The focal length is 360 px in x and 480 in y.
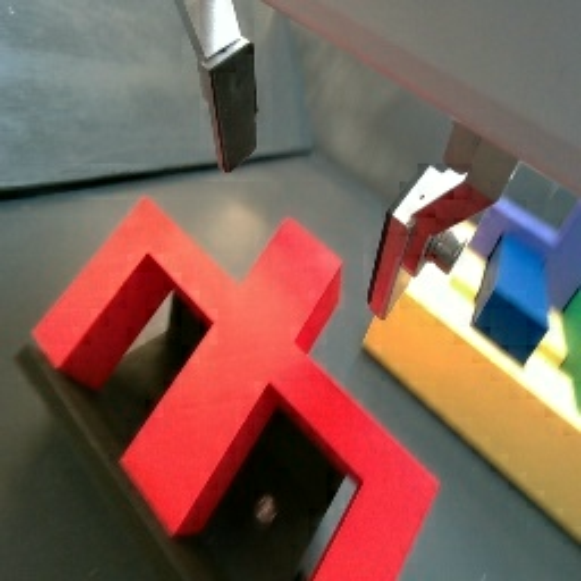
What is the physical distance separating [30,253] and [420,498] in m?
0.246

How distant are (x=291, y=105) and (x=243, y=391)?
491 millimetres

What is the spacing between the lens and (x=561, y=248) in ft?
1.048

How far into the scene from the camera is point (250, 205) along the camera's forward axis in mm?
384

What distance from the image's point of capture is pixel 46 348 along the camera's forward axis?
149mm

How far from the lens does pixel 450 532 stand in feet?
0.657

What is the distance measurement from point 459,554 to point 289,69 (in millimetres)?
535

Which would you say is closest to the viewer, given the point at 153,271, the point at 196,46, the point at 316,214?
the point at 196,46

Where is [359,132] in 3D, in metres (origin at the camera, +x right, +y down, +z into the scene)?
(0.118, -0.184, 0.551)

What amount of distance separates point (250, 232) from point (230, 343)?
21.3 cm

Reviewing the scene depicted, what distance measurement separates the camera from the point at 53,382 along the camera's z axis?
133 millimetres

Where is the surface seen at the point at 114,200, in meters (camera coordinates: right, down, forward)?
(-0.144, -0.057, 0.299)

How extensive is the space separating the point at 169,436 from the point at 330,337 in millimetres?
170

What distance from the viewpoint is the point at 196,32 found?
5.14 inches

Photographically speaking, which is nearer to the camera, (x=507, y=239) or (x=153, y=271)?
(x=153, y=271)

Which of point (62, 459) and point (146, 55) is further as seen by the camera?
point (146, 55)

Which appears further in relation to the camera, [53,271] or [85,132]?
[85,132]

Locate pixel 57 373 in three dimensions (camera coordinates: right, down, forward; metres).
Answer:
(-0.092, 0.026, 0.143)

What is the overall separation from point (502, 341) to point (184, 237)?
21.5 cm

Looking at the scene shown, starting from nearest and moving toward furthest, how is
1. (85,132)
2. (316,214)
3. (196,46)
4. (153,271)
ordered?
(196,46) → (153,271) → (85,132) → (316,214)

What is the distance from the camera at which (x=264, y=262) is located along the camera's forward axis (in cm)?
15.1

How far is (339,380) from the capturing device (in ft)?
0.826

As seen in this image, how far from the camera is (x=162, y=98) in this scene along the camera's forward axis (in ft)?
1.188
